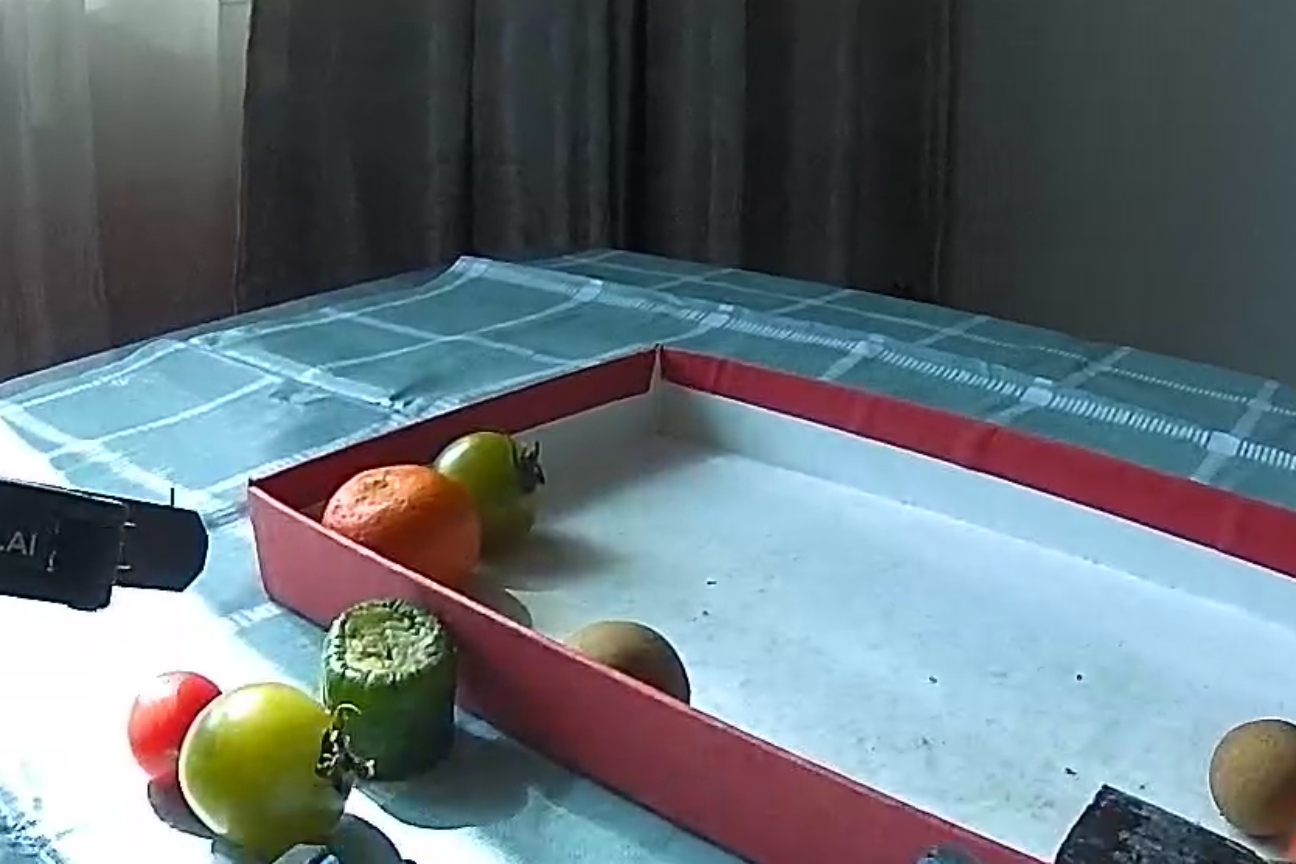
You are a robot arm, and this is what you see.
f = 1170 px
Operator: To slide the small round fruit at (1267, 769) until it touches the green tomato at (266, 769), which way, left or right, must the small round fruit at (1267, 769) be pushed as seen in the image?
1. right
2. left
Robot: 2
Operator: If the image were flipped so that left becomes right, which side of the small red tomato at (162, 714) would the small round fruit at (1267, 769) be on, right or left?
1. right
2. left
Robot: 2
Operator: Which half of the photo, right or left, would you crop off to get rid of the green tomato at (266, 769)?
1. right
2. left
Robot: 2
